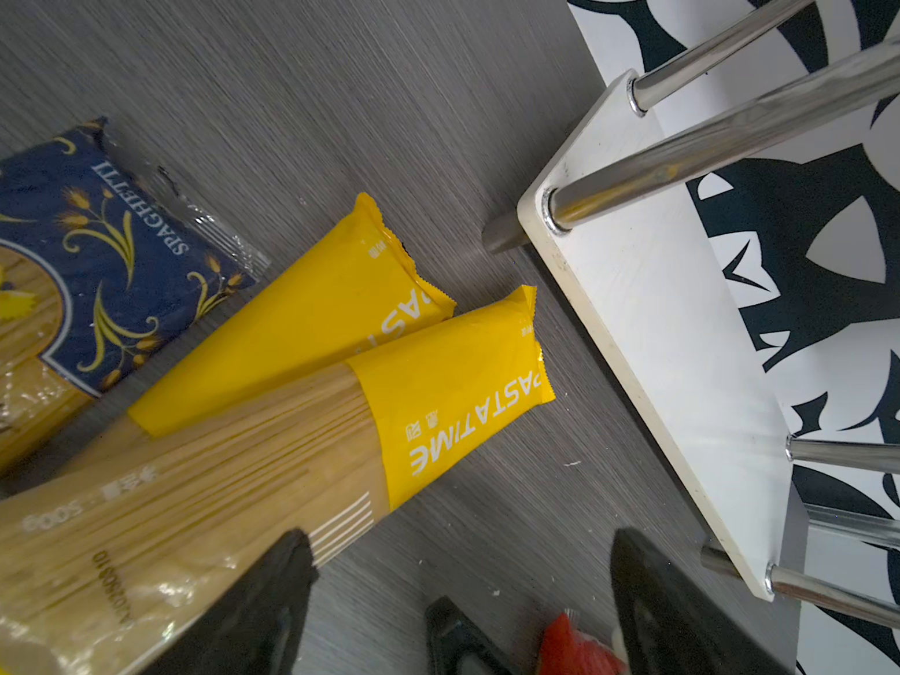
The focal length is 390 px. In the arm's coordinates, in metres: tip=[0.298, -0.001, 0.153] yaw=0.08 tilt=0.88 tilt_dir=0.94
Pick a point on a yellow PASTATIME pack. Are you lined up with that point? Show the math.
Yellow PASTATIME pack: pixel (450, 384)
Where the gripper would land if it went straight down: (321, 487)
Error right in the image: about 0.074 m
Error up in the image: about 0.043 m
Image right, in the arm's axes = (cos(yaw), sin(yaw)) = (cos(0.08), sin(0.08)) = (0.997, 0.080)
Image up, in the arm's axes = (-sin(yaw), cos(yaw)) = (-0.080, 0.997)
Move = error right * image right + error up * image up = 0.074 * (0.997, 0.080) + 0.043 * (-0.080, 0.997) = (0.070, 0.049) m
Goal = tip + move = (0.298, -0.001) + (0.070, 0.049) = (0.368, 0.048) m
Distance to move = sqrt(0.070^2 + 0.049^2) = 0.085 m
Lined up (within 0.02 m)? 0.085 >= 0.02, so no
